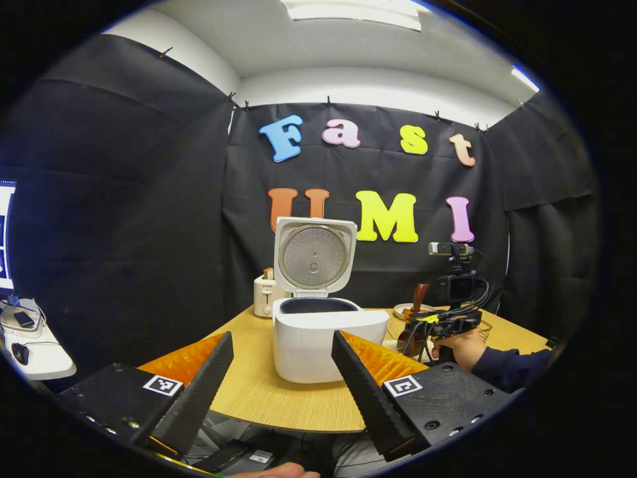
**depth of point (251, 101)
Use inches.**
47.7 inches.

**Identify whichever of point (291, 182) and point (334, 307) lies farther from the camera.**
Point (291, 182).

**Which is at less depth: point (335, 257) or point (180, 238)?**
Point (335, 257).

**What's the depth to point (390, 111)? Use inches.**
44.2 inches.

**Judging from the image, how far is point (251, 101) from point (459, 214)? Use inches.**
65.4 inches.

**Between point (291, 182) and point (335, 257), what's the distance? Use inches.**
27.3 inches.

